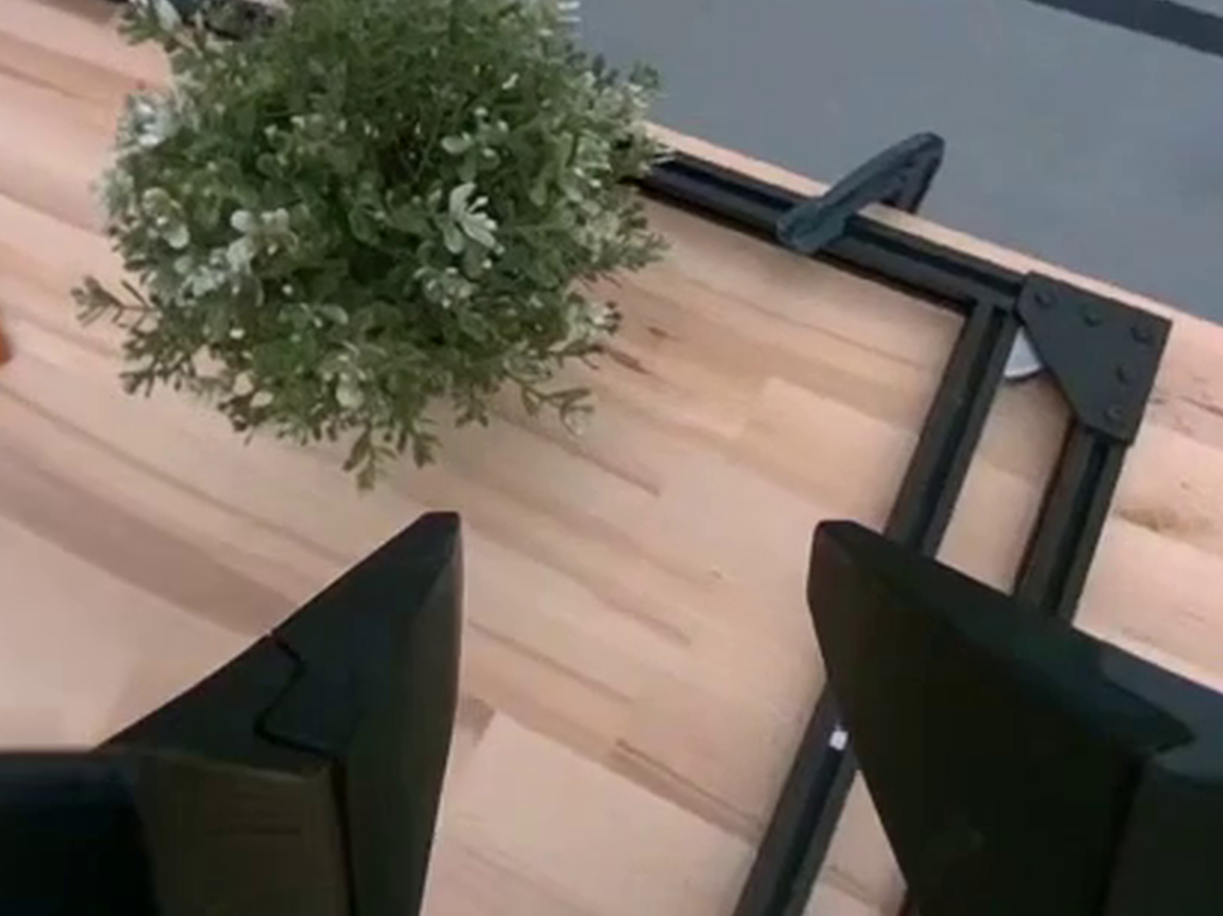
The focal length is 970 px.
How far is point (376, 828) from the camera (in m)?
0.068
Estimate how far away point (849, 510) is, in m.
0.419
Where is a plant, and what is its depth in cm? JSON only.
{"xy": [370, 203], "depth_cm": 27.8}
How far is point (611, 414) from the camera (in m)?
0.446
